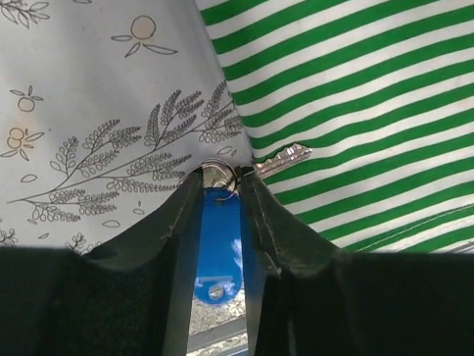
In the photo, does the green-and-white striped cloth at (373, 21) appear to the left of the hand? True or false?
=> False
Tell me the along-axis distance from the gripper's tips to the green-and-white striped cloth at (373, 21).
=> 2.9 centimetres
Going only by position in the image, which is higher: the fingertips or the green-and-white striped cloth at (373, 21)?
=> The green-and-white striped cloth at (373, 21)
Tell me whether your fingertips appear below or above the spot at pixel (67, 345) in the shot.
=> Above
